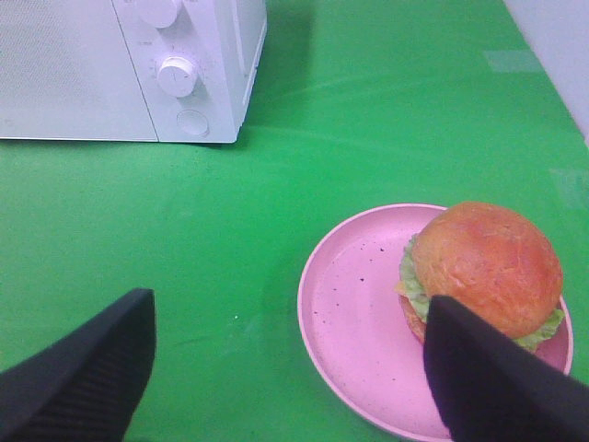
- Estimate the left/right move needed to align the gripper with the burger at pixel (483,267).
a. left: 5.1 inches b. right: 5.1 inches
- b.
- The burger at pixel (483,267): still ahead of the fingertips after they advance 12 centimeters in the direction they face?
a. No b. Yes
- b.
